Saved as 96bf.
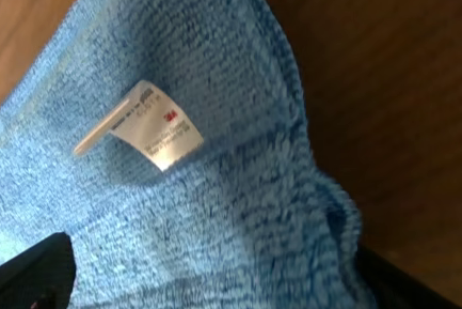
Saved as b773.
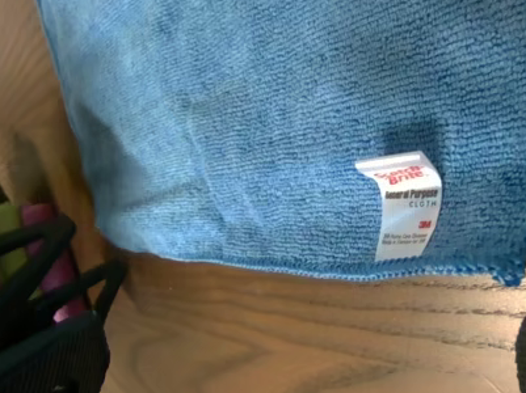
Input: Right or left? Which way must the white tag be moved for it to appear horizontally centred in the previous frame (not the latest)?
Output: right
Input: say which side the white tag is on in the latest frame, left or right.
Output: right
